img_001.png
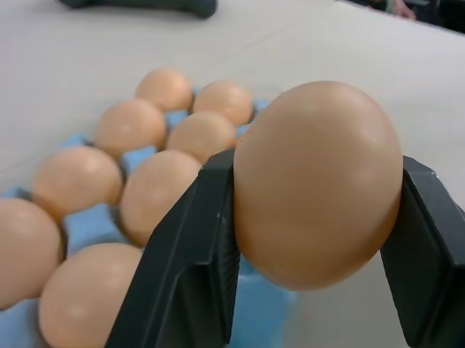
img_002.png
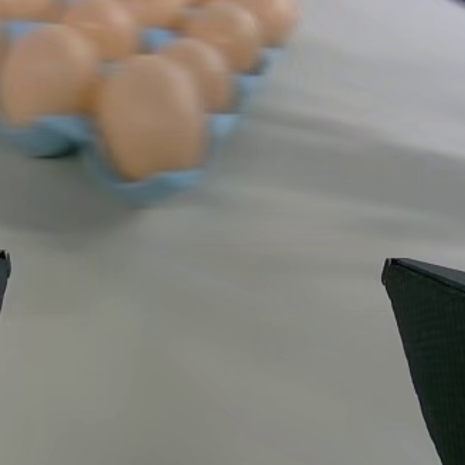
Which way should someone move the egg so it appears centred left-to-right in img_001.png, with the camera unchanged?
left
